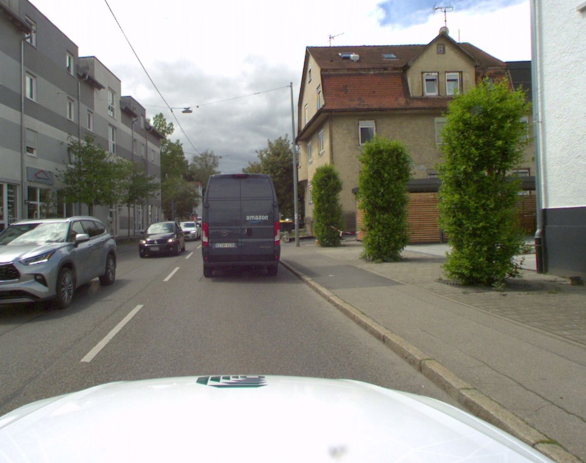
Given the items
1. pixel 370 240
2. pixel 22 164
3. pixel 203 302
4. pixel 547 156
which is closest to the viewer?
pixel 203 302

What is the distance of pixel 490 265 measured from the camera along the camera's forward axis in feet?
27.6

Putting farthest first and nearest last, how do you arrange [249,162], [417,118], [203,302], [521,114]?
[249,162] > [417,118] > [521,114] > [203,302]

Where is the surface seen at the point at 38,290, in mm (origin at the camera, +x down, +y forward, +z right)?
(1002, 6616, -4380)

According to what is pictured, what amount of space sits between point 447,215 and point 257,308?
4.14 m

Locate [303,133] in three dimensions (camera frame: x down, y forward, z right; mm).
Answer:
(-7426, 32461, 506)

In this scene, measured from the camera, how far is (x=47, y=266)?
6.72m

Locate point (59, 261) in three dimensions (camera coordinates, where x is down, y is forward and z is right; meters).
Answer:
(0.54, 7.01, -4.24)

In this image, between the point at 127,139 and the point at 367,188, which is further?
the point at 127,139

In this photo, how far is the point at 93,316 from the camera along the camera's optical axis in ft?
21.3

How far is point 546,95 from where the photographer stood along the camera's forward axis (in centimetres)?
957

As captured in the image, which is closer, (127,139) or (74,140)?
(74,140)

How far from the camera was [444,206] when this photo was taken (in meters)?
8.58

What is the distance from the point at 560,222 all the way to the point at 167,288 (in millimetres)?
8172

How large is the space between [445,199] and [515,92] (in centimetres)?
213

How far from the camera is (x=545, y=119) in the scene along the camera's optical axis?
9.67 m

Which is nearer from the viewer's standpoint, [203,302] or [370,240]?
[203,302]

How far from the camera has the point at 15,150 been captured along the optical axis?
18057mm

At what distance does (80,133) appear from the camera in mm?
25006

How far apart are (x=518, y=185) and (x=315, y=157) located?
22.9m

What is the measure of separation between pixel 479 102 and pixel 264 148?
110 ft

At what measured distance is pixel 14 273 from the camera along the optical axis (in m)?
6.50

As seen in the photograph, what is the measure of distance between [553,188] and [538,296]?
3122mm
